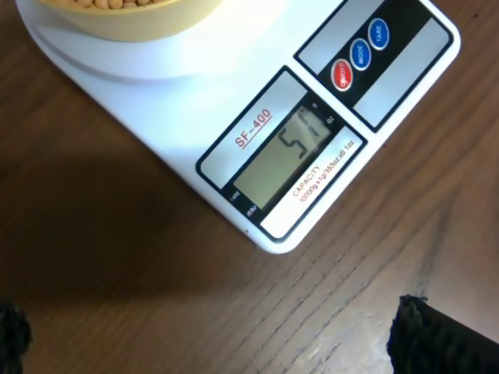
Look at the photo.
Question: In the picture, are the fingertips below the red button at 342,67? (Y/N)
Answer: Y

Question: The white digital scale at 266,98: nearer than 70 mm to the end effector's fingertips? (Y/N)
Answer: N

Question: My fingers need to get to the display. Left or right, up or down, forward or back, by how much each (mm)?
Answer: Right by 37 mm, up by 8 mm, forward by 100 mm

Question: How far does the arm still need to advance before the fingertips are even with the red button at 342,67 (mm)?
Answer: About 124 mm

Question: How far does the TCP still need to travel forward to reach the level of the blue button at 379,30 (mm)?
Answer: About 135 mm

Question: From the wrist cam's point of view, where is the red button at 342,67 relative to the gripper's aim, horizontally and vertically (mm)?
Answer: Right by 63 mm, up by 41 mm

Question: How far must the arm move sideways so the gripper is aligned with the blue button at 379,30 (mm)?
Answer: Right by 83 mm

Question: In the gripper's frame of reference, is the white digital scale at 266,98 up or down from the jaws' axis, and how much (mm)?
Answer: Up by 29 mm

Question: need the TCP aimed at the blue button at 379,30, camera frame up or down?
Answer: Up

